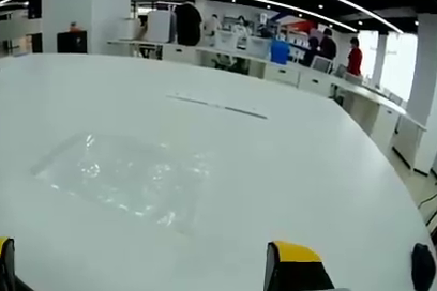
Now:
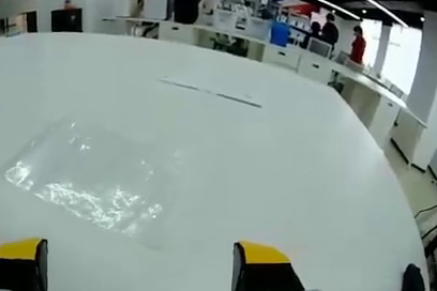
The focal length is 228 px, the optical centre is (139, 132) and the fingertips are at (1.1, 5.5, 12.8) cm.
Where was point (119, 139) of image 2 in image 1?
[140, 147]
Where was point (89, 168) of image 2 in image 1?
[116, 171]
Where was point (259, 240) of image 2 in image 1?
[291, 239]
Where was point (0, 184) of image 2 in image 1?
[31, 184]
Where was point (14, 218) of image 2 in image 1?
[48, 212]
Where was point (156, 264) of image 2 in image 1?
[189, 250]
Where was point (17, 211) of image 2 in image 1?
[51, 206]
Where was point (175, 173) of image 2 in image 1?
[195, 176]
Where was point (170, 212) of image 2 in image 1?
[195, 207]
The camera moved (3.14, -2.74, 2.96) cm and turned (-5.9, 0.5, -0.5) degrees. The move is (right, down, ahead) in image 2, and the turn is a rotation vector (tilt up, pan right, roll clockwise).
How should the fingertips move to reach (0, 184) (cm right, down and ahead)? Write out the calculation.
In image 1: (31, 184)
Lens distortion: too large to triangulate
Depth: about 25.6 cm
Right of the camera: about -18.3 cm
Down from the camera: about 6.9 cm
From the fingertips = (right, down, depth) - fingertips = (-18.3, 6.9, 25.6) - (1.1, 5.5, 12.8) = (-19.4, 1.4, 12.8) cm
Is that point where the fingertips would close? no
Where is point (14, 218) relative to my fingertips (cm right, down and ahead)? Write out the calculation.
In image 1: (48, 212)
Lens distortion: too large to triangulate
Depth: about 21.7 cm
Right of the camera: about -14.1 cm
Down from the camera: about 9.8 cm
From the fingertips = (right, down, depth) - fingertips = (-14.1, 9.8, 21.7) - (1.1, 5.5, 12.8) = (-15.2, 4.3, 8.9) cm
Is that point where the fingertips would close? no
